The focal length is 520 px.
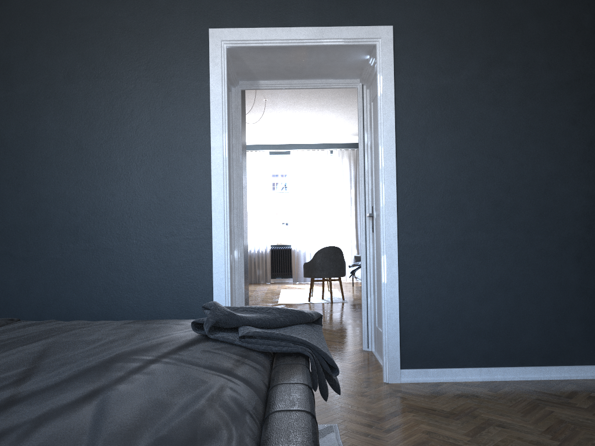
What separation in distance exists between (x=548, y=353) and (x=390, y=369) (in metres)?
1.02

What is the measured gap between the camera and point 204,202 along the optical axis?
3296mm

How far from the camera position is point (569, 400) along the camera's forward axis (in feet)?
9.38

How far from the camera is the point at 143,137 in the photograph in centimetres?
330

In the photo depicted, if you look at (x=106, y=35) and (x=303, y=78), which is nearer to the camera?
(x=106, y=35)

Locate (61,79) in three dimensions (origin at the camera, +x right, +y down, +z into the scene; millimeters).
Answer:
(-1513, -970, 3300)

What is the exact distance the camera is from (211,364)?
1.34 meters

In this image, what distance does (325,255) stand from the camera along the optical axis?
7.32 m

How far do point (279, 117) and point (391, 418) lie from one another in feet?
22.4

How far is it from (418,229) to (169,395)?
8.14 feet

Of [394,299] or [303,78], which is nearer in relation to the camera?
[394,299]

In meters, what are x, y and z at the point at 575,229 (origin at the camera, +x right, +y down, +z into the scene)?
(1.79, -0.01, 3.31)

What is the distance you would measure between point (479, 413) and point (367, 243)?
1.78 metres

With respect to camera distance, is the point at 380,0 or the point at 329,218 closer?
the point at 380,0

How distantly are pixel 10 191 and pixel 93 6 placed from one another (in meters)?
1.30

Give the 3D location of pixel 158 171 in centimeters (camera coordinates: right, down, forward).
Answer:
(-89, -39, 330)

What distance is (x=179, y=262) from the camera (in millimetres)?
3289

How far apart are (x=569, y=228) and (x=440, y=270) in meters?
0.87

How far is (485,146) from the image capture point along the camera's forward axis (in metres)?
3.32

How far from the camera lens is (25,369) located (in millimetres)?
1297

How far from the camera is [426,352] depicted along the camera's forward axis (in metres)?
3.29

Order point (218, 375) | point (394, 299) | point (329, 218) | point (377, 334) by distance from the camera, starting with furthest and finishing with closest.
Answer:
1. point (329, 218)
2. point (377, 334)
3. point (394, 299)
4. point (218, 375)

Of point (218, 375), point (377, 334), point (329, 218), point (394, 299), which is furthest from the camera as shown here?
point (329, 218)
